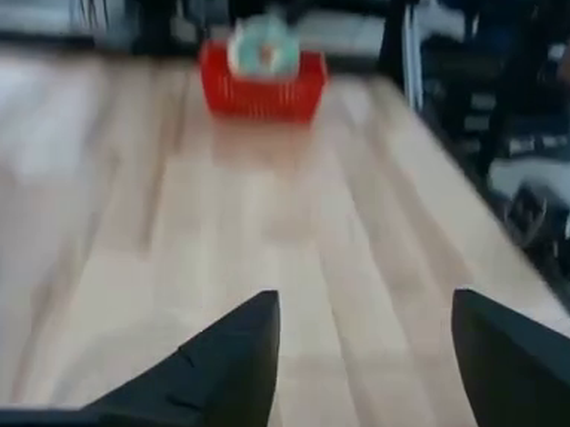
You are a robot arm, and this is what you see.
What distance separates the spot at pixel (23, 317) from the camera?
Around 0.314 m.

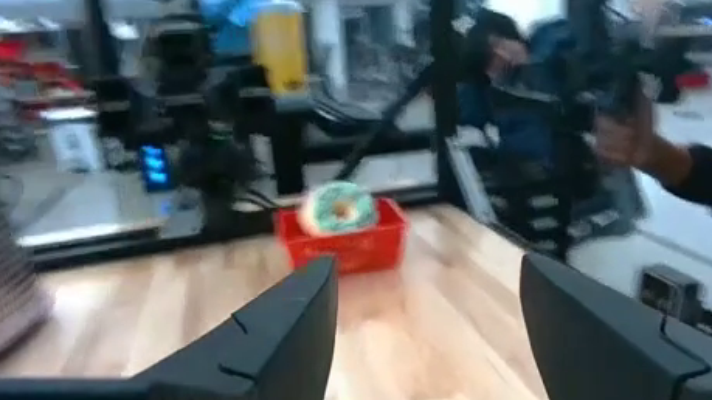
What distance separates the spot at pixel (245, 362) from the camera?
Around 0.063 m.

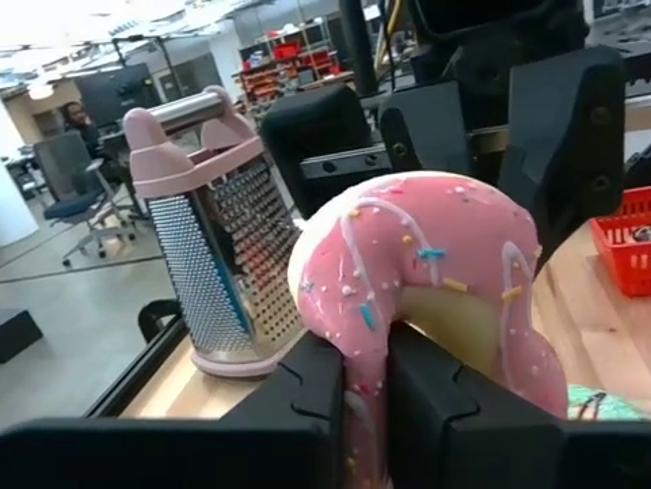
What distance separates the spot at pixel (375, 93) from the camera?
Around 0.964 m.

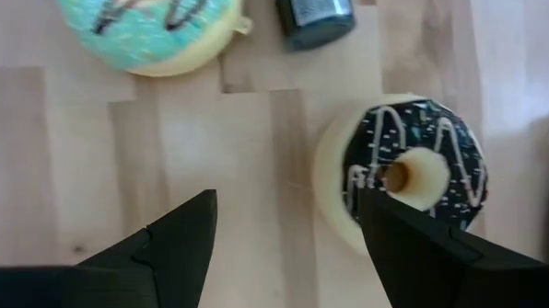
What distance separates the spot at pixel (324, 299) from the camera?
Around 0.163 m.

